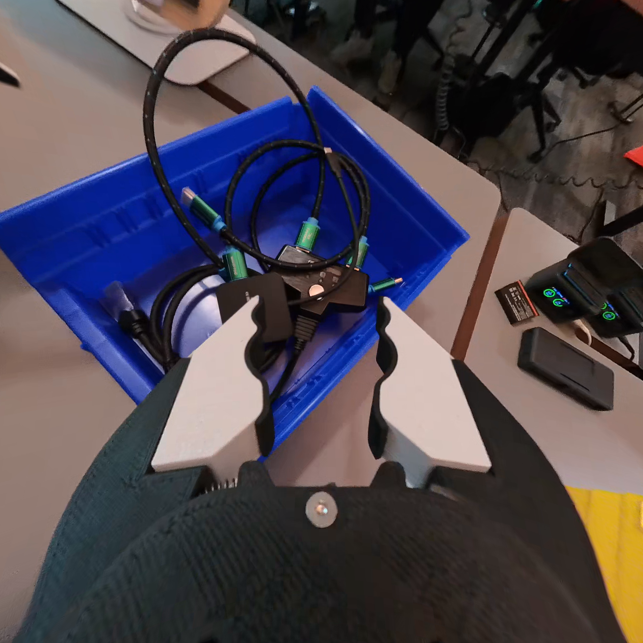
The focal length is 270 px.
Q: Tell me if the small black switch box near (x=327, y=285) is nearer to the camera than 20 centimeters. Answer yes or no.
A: no
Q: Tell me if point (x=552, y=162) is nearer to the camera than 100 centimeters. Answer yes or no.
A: no
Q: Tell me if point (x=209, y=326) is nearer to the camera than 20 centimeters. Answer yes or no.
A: no
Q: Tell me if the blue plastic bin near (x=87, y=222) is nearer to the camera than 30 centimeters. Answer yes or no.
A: yes
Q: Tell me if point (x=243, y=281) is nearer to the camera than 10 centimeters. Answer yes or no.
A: no
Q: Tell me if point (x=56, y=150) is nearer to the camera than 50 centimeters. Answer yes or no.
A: yes
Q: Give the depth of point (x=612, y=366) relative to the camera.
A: 39.0 centimeters.
